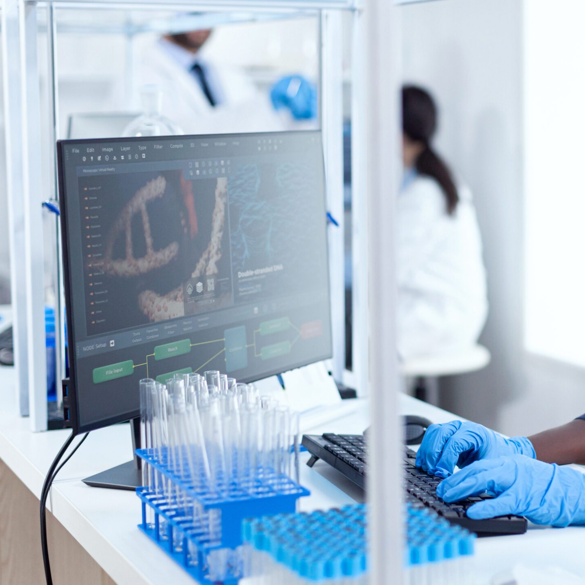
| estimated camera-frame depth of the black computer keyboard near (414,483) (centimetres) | 190 |
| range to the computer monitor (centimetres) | 204 |
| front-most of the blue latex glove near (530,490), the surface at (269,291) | blue latex glove near (530,490) |
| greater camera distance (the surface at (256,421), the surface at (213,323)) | surface at (213,323) |
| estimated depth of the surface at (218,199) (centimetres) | 208 |
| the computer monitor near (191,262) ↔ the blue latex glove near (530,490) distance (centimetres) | 61 |
